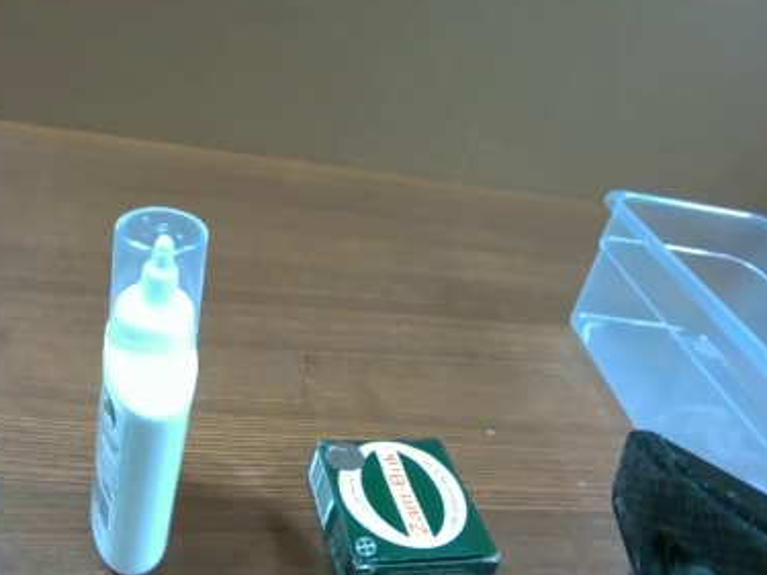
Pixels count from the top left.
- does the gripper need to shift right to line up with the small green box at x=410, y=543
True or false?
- True.
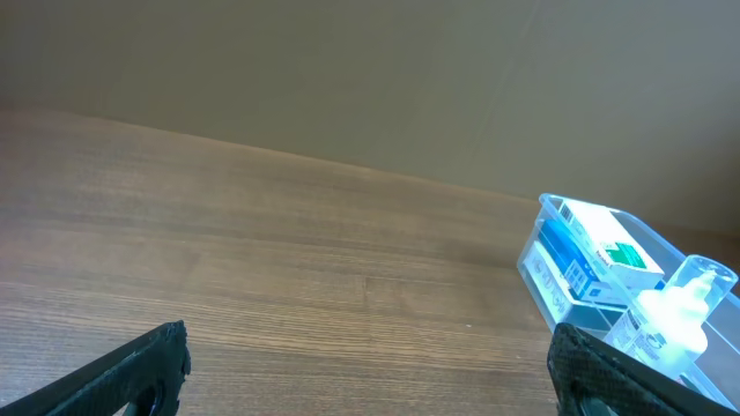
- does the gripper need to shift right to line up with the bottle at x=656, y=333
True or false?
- True.
